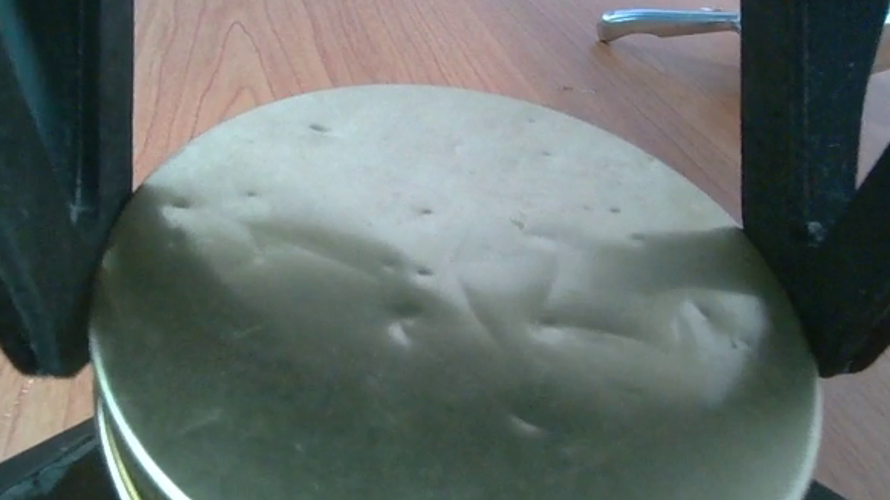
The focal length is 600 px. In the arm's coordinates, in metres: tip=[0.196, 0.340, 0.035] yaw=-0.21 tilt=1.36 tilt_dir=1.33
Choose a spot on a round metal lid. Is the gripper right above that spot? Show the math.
Round metal lid: at (435, 347)
Spot straight below the gripper: (420, 451)
Offset right in the picture ≈ -0.003 m
Offset up in the picture ≈ -0.013 m (as if seen from straight overhead; perspective puts the point's pixel above the landing spot)
Picture right, in the arm's axes = (cos(yaw), sin(yaw)) = (cos(-0.21), sin(-0.21)) = (0.978, -0.208)
Picture up, in the arm's axes = (-sin(yaw), cos(yaw)) = (0.208, 0.978)
Move = offset right * picture right + offset up * picture up = -0.003 * (0.978, -0.208) + (-0.013) * (0.208, 0.978) = (-0.006, -0.012) m
Goal = tip + move = (0.196, 0.340) + (-0.006, -0.012) = (0.190, 0.328) m
Length of the move = sqrt((-0.006)^2 + (-0.012)^2) = 0.013 m
Lined up (within 0.02 m)? 0.013 < 0.02, so yes
